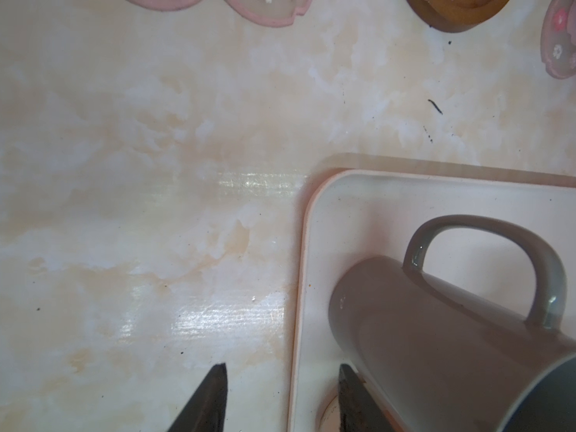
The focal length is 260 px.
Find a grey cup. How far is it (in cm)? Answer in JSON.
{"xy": [497, 391], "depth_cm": 9.1}
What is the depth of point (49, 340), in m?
0.146
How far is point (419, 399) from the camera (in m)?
0.115
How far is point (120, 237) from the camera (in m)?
0.148
